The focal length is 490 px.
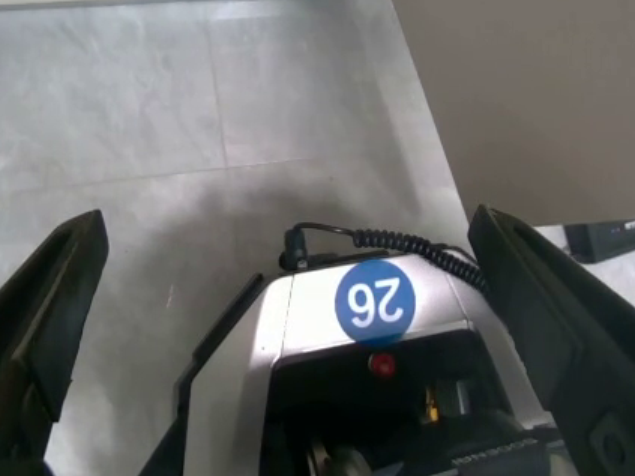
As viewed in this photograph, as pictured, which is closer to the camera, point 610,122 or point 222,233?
point 610,122

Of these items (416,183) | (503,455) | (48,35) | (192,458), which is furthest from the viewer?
(416,183)

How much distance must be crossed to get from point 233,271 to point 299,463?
309 mm

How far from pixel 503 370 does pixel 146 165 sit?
544 millimetres

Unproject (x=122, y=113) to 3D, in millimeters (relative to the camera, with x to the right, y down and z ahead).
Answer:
(-280, -179, 672)

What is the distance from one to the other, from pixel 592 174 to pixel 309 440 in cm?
41.3

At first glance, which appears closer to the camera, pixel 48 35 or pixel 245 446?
pixel 245 446

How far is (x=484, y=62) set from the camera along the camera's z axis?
2.121ft

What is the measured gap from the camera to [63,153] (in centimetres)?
65.4

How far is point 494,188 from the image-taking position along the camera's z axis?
0.691 meters

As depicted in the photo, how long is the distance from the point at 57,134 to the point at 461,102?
1.869 feet

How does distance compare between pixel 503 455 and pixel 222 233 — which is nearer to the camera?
pixel 503 455

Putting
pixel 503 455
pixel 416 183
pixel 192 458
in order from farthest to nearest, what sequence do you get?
pixel 416 183
pixel 192 458
pixel 503 455

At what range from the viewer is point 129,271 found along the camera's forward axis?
2.261 feet

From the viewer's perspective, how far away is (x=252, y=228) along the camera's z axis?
2.468 ft

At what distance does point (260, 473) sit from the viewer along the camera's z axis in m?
0.515

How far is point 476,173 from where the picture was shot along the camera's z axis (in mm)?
720

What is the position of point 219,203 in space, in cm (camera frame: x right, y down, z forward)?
(-15.0, -5.2, 73.3)

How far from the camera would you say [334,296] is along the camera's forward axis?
532mm

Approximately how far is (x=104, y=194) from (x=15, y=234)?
13.7 centimetres

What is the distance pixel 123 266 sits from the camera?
68.5 centimetres

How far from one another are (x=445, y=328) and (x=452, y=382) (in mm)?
62

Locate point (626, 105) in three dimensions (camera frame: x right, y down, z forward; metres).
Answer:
(0.290, -0.125, 0.502)
